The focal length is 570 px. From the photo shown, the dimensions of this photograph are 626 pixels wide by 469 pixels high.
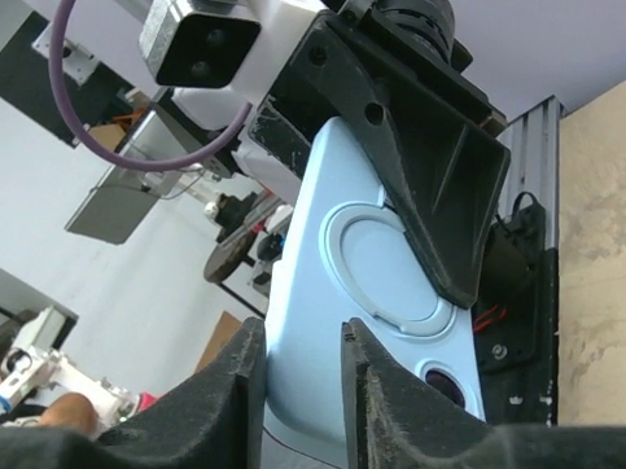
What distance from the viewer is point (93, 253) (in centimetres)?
280.0

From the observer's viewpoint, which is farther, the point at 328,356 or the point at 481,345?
the point at 481,345

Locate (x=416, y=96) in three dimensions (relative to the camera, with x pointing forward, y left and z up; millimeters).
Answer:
(233, -42, 56)

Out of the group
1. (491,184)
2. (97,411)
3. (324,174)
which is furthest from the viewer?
(97,411)

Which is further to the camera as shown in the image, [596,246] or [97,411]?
[97,411]

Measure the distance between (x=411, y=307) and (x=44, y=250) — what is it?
279.3 centimetres

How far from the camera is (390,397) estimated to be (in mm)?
88

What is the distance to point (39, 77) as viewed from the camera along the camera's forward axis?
3.804ft

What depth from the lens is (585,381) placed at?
434mm

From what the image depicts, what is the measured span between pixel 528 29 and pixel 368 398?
26.81 inches

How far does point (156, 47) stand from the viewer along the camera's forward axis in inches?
9.65

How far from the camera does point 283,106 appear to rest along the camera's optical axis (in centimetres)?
25.0

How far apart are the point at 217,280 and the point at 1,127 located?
1.389 meters

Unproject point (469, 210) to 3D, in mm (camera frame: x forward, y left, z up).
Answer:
(228, -63, 9)

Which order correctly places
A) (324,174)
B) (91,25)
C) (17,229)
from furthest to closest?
(17,229) → (91,25) → (324,174)

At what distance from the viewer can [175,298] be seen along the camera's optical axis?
297.1cm

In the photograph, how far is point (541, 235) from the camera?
57.4cm

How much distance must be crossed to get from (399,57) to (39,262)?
2738 millimetres

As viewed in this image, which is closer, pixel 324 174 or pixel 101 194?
pixel 324 174

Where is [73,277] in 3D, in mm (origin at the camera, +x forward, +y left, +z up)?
(2702, 1158, -211)

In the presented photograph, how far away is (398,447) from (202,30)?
21.3 cm

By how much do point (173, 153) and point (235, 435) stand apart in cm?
126.1

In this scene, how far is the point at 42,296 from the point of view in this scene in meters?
2.599
